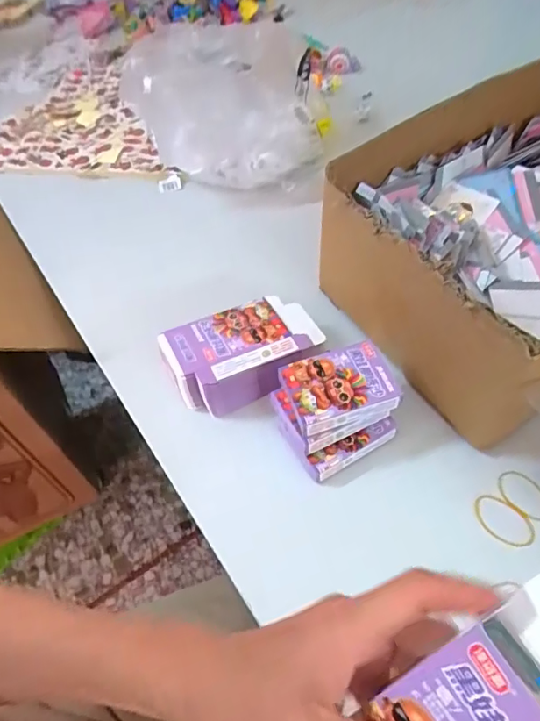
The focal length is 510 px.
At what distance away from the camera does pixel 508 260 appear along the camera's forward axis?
0.509 m

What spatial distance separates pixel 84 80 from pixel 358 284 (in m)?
0.675

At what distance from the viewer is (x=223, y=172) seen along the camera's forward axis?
26.37 inches

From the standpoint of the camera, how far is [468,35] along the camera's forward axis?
1.033m

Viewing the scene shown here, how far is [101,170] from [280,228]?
27.2 centimetres

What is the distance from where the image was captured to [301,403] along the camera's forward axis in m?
0.435

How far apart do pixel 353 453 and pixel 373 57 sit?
2.982 feet

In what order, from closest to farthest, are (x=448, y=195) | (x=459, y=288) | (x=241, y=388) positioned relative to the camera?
(x=459, y=288), (x=241, y=388), (x=448, y=195)

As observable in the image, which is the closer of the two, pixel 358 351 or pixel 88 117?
pixel 358 351

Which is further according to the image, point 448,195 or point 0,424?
point 0,424

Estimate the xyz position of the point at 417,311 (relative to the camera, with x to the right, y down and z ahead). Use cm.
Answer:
(13.1, -4.3, 45.1)

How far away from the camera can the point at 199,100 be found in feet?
2.481

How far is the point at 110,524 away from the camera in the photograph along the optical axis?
1141mm

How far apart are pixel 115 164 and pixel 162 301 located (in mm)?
219

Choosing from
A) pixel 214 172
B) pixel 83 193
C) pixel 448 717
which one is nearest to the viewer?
pixel 448 717

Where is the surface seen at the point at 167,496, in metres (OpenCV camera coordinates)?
(-0.231, 0.309, 1.150)

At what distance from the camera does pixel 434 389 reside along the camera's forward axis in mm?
488

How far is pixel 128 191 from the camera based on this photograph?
73.6 cm

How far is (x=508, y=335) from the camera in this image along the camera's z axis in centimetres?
35.9

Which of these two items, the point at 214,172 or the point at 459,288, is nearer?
the point at 459,288

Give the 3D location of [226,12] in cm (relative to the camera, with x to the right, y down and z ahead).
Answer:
(-8.6, -69.0, 100.8)

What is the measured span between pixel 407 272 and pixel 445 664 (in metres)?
0.302

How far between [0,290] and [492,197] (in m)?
0.776
